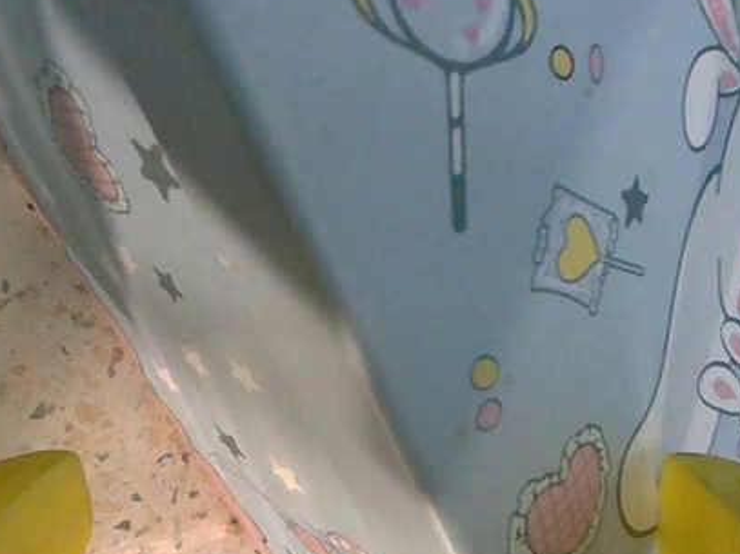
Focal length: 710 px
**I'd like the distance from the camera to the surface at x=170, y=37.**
4.9 cm

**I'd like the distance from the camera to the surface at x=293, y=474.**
9.3 cm

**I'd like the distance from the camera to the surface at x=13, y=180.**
10.5 cm

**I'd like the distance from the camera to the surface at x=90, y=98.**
6.6 cm

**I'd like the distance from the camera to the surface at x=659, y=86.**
8.1 cm

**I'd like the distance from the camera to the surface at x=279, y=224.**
5.4 cm

